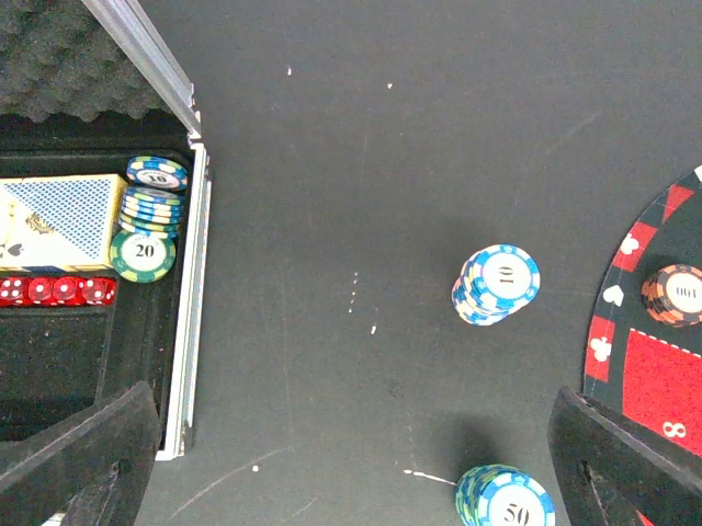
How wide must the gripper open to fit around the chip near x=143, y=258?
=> 1.5 in.
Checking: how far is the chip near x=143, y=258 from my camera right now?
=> 11.2 in.
